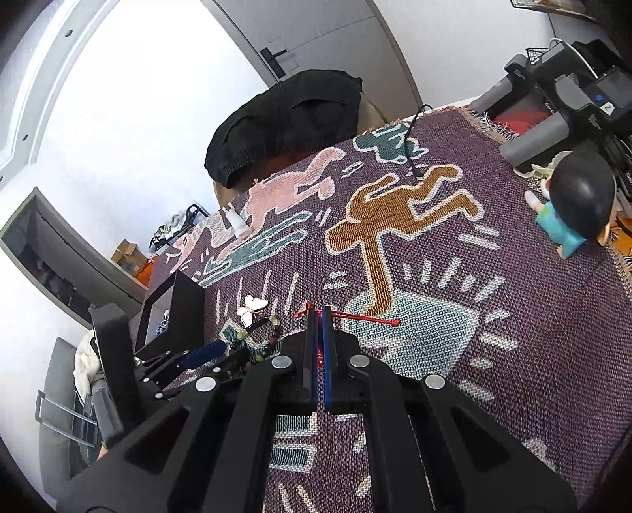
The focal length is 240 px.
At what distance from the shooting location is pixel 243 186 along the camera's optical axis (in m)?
0.619

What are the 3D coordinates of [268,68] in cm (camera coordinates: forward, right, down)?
(118.9, -30.7, -116.9)

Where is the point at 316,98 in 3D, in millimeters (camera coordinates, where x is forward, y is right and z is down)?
(515, -1, -383)

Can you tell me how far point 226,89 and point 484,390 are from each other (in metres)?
1.788

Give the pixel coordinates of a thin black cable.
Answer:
(406,145)

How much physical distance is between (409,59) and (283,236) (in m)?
1.550

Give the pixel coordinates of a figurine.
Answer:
[573,205]

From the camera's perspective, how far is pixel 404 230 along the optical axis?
9.38 inches

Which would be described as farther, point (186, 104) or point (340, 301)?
point (186, 104)

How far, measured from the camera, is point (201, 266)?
42.7 centimetres

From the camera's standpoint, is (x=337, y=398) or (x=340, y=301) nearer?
(x=337, y=398)

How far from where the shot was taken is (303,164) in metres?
0.424

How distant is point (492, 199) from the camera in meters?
0.198

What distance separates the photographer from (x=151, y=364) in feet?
0.690

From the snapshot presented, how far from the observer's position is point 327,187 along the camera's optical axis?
36.8 cm

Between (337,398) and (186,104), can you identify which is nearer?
(337,398)

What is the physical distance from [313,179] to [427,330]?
1.042 feet

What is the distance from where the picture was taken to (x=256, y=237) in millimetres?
381

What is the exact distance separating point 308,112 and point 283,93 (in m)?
0.110
